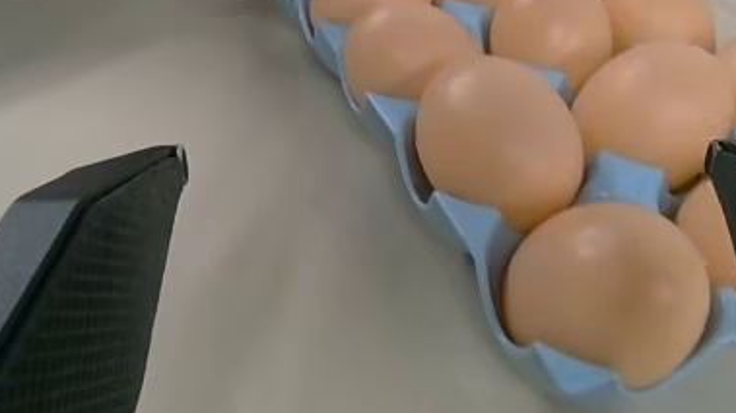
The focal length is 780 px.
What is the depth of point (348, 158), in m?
0.258
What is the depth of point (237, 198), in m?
0.234
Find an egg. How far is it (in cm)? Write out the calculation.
Position in the image: (606, 285)
Edge pixels: (516, 250), (706, 325)
Span in the image = √((706 − 516)² + (325 − 250)²) = 204 px
Real span ≈ 4.3 cm
Depth = focal length × real span ÷ span in the image = 780 × 4.3 ÷ 204 = 16.4 cm
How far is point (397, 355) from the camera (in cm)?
18.9
